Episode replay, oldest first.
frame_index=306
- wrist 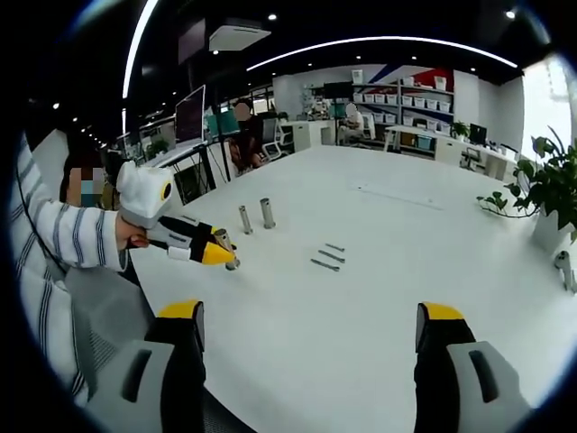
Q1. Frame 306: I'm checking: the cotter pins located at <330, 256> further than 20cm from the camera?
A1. Yes

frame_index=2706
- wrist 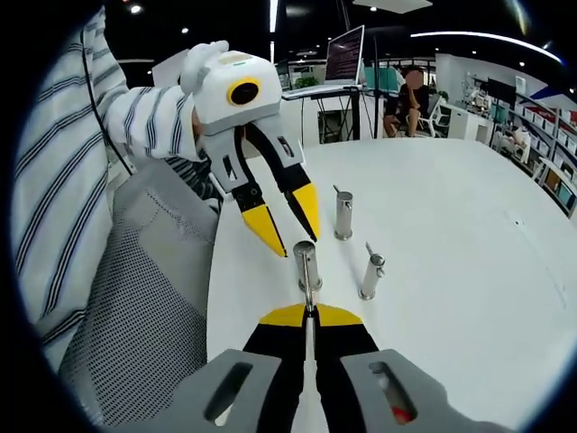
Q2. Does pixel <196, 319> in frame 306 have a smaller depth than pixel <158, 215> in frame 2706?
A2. Yes

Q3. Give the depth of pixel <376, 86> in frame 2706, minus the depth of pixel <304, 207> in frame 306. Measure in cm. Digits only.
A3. 86.2

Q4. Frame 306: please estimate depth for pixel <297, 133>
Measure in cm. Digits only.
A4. 335.5

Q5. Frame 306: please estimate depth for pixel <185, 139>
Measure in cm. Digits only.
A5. 70.8

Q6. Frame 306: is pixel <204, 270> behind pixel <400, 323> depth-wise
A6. Yes

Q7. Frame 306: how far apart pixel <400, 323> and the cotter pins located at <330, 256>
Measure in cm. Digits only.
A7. 16.4

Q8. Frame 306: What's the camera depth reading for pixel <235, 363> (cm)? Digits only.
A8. 17.3

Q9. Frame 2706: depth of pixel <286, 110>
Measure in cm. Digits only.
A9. 174.8

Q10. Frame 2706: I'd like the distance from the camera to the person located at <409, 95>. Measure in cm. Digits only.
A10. 167.7

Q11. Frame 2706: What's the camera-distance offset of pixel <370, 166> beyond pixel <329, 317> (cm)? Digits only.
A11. 31.6

